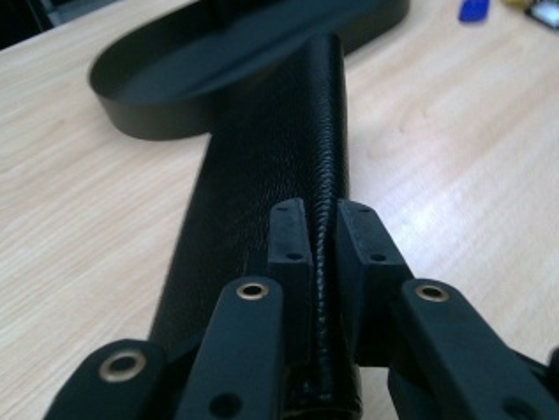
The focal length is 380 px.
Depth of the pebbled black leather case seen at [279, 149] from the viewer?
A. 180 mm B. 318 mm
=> A
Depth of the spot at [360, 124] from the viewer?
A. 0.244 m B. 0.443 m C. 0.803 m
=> A
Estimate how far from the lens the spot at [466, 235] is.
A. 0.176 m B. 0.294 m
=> A
